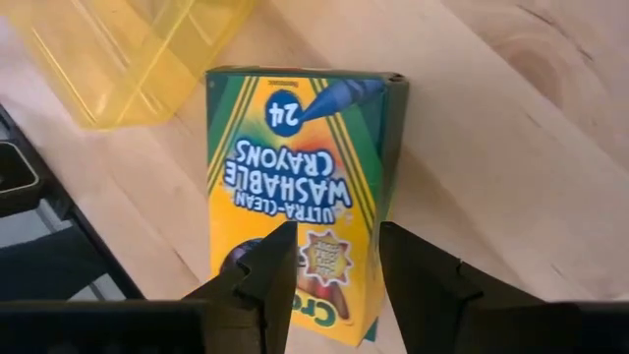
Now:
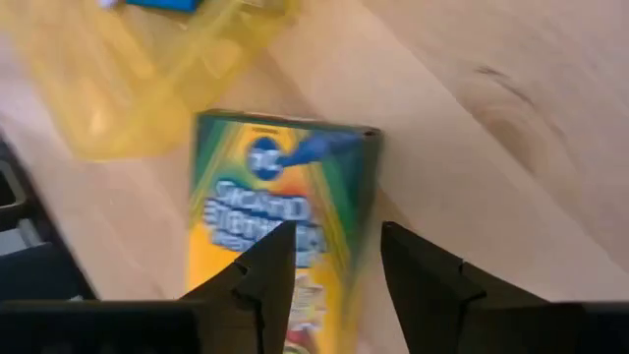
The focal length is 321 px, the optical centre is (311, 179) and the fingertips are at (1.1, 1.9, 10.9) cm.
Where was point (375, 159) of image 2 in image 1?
[404, 108]
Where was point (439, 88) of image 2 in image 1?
[456, 21]
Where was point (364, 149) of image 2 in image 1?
[389, 97]
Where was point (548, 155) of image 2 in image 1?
[576, 83]
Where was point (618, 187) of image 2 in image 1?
out of view
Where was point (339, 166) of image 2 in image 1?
[362, 116]
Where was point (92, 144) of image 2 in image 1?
[97, 117]
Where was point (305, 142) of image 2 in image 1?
[324, 92]
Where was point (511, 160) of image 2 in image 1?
[535, 93]
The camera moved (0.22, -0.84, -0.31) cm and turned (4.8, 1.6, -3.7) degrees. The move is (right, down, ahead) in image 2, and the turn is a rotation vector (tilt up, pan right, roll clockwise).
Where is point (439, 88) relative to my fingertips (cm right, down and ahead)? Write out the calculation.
In image 1: (456, 21)
Lens distortion: small
Corrected for the turn = (456, 21) rotated by (-4.8, -1.6, 3.7) degrees = (449, 64)
Parallax in y = 64 - 88 = -24 px
Pixels from centre = 64 - 179 = -115 px
Depth = (focal length * move down - pixels from centre * move ahead) / parallax = (321 * (-0.84) - (-115) * (-0.31)) / (-24) = (-269.64 - 35.65) / (-24) = -305.29 / (-24) = 12.7 cm
Right of the camera = (x - centre x) * depth / focal length = (439 - 311) * 12.7 / 321 = 5.1 cm
Down from the camera = (y - centre y) * depth / focal length = (88 - 179) * 12.7 / 321 = -3.6 cm
From the fingertips = (right, down, depth) - fingertips = (5.1, -3.6, 12.7) - (1.1, 1.9, 10.9) = (4.0, -5.5, 1.8) cm
Between the fingers? no
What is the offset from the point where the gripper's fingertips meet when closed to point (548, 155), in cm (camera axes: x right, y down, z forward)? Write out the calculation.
In image 1: (576, 83)
Lens distortion: small
Corrected for the turn = (576, 83) rotated by (-4.8, -1.6, 3.7) degrees = (561, 130)
Parallax in y = 130 - 155 = -25 px
Pixels from centre = 130 - 179 = -49 px
Depth = (focal length * move down - pixels from centre * move ahead) / parallax = (321 * (-0.84) - (-49) * (-0.31)) / (-25) = (-269.64 - 15.19) / (-25) = -284.83 / (-25) = 11.4 cm
Right of the camera = (x - centre x) * depth / focal length = (548 - 311) * 11.4 / 321 = 8.4 cm
Down from the camera = (y - centre y) * depth / focal length = (155 - 179) * 11.4 / 321 = -0.9 cm
From the fingertips = (right, down, depth) - fingertips = (8.4, -0.9, 11.4) - (1.1, 1.9, 10.9) = (7.3, -2.8, 0.5) cm
Between the fingers? no
